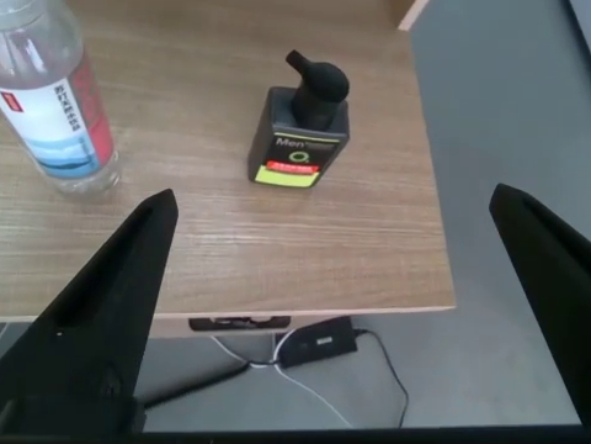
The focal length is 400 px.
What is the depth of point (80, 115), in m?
0.235
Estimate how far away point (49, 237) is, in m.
0.316
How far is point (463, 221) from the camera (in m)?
1.381
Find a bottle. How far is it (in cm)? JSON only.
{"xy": [12, 38], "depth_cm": 17.3}
